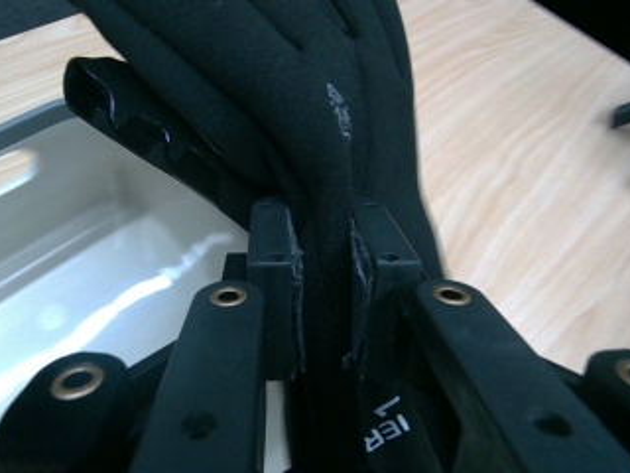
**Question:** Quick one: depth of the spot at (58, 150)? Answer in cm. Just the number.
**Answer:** 22.8

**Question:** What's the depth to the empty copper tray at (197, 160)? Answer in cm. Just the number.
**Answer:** empty copper tray not visible

